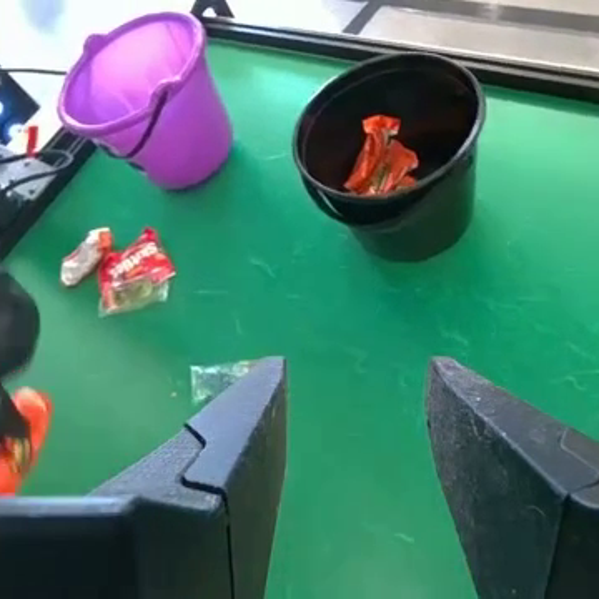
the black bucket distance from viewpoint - 16 in
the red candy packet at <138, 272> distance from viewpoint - 22 in
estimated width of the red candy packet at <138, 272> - 3 in
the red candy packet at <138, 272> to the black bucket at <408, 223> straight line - 12 in
